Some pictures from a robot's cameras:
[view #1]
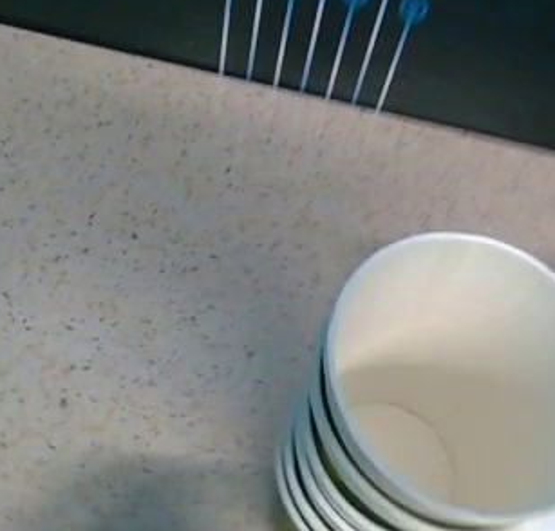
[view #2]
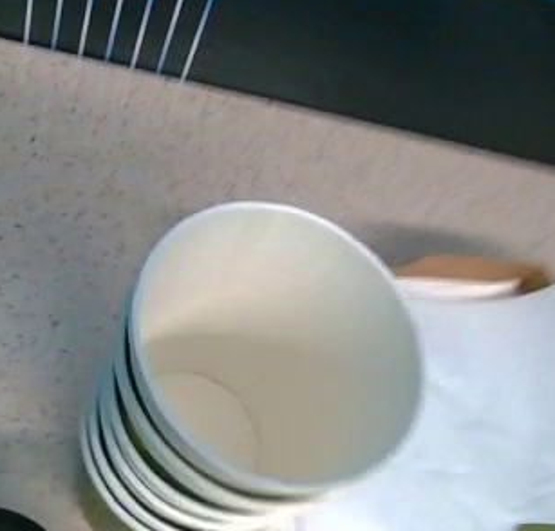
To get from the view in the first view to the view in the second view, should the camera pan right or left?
Right.
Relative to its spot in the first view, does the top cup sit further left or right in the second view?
Left.
